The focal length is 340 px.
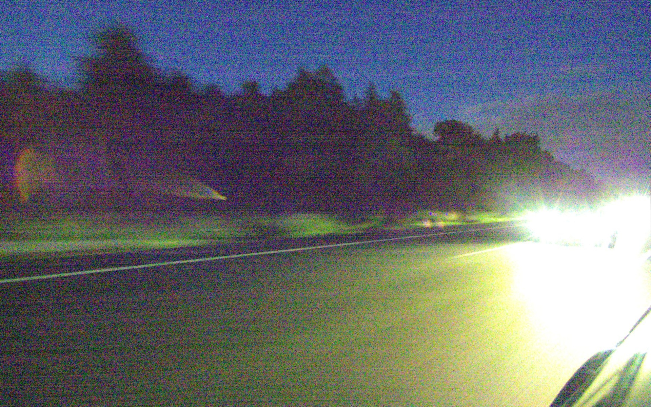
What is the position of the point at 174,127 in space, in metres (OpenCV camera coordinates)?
(-9.33, -4.40, 21.38)

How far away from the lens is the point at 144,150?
17.8 m

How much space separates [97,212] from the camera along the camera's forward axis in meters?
13.1

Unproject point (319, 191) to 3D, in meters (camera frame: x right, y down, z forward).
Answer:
(-0.12, -0.55, 22.49)

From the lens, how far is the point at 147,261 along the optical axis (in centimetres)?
840

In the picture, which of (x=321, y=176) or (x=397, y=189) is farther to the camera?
(x=397, y=189)

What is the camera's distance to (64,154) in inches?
551

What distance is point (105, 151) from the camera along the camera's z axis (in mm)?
14471

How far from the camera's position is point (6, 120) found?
14.0 meters

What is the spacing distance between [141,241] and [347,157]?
67.8 ft

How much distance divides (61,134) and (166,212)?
5.65m

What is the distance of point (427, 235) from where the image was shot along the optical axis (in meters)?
15.0

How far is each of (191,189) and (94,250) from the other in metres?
7.24

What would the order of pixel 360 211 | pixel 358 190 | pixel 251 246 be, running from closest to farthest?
1. pixel 251 246
2. pixel 360 211
3. pixel 358 190

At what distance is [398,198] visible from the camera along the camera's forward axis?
27309 mm

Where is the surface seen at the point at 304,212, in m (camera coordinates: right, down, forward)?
(-0.96, 0.74, 19.38)

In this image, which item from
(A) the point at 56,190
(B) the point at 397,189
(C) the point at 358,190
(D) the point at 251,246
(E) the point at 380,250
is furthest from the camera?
(B) the point at 397,189

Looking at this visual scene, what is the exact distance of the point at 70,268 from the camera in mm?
7507

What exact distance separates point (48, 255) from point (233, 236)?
564 cm

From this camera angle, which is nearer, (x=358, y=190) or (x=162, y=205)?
(x=162, y=205)

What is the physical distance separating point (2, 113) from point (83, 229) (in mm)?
7002

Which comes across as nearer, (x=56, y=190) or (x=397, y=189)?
(x=56, y=190)

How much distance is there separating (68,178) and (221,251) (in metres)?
8.75
